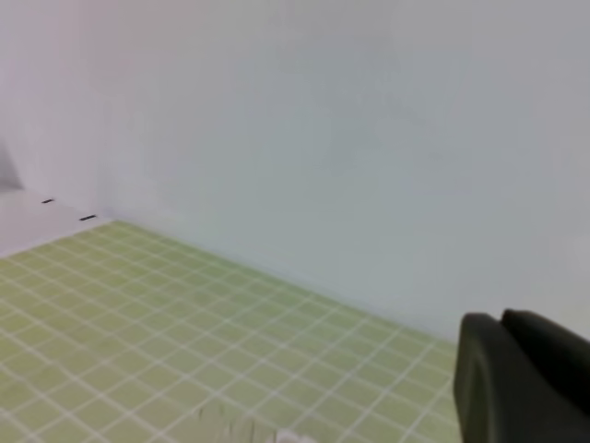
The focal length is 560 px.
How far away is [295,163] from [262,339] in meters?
0.25

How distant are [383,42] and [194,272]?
1.451ft

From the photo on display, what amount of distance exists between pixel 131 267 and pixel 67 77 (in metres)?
0.42

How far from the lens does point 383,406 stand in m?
0.60

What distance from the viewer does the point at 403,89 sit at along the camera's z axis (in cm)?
65.7

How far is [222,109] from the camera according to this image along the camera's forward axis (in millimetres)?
845

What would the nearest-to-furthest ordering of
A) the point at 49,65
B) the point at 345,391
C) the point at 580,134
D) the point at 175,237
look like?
the point at 580,134 → the point at 345,391 → the point at 175,237 → the point at 49,65

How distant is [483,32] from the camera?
0.58 metres

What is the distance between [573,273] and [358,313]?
0.28 m

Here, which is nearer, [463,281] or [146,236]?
[463,281]

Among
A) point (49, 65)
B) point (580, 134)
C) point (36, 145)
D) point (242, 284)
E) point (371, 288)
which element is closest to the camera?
point (580, 134)

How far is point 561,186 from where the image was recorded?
1.915 feet

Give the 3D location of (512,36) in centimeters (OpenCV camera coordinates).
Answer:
(22.8, -20.2, 56.8)

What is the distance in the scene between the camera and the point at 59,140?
1.14 meters

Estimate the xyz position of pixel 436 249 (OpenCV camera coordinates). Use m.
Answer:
(0.188, 0.016, 0.697)

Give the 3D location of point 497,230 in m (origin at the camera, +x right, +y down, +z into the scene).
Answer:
(0.241, -0.008, 0.642)

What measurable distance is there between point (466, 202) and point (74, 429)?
1.594ft

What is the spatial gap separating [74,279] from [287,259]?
323 mm

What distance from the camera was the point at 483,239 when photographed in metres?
0.66

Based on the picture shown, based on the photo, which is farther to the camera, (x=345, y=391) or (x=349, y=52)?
(x=349, y=52)

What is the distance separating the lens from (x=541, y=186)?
597mm

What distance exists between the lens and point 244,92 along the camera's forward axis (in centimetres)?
80.8

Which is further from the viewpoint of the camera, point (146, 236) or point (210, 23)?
point (146, 236)
